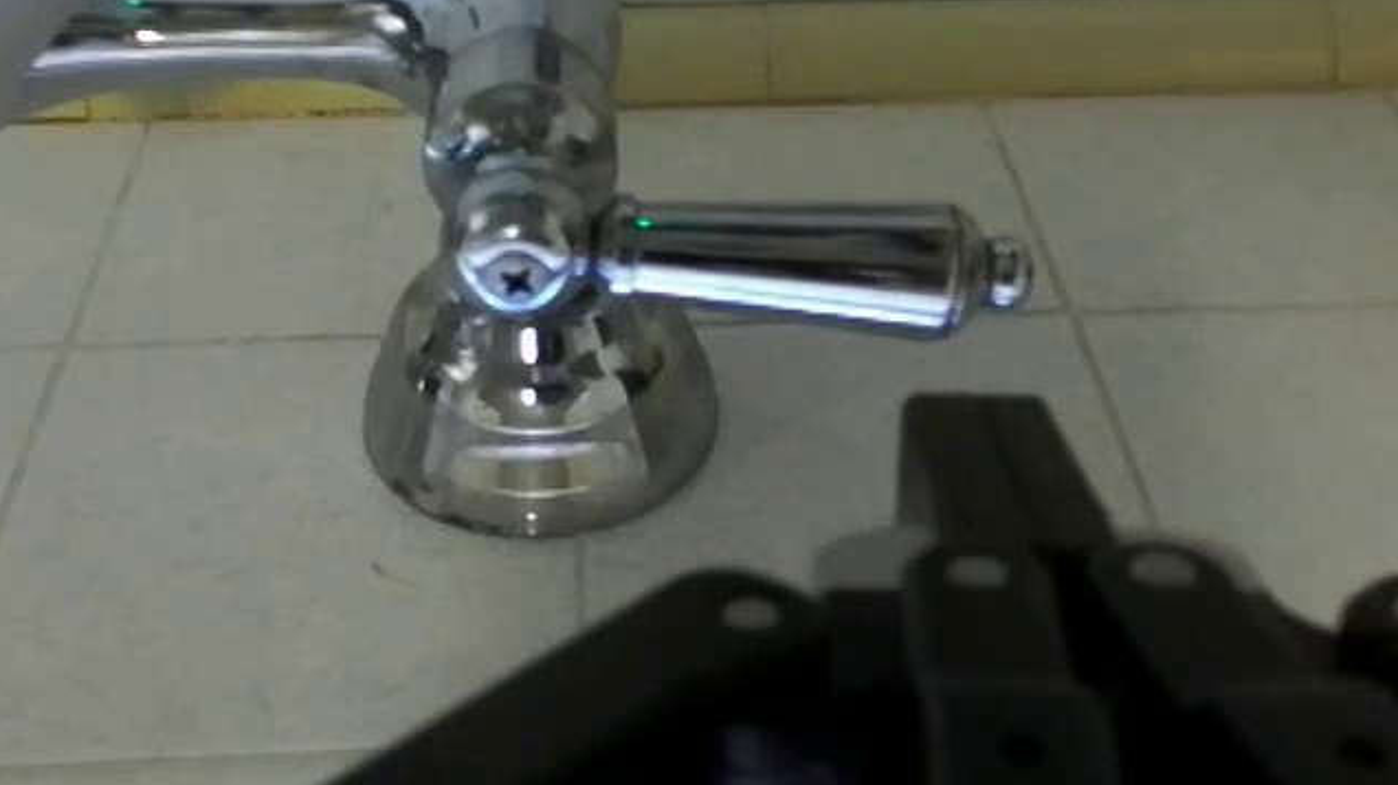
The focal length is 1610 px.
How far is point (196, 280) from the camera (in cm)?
36.6
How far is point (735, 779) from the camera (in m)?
0.118
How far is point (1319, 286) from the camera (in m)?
0.366
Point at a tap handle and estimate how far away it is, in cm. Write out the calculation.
Pixel: (891, 269)
Endpoints: (592, 263), (1029, 272)
Apparent span = √((1029 - 592)² + (272 - 263)²) = 437 px
Actual span ≈ 6.2 cm
Depth = focal length × actual span / apparent span = 1610 × 6.2 / 437 = 22.8 cm
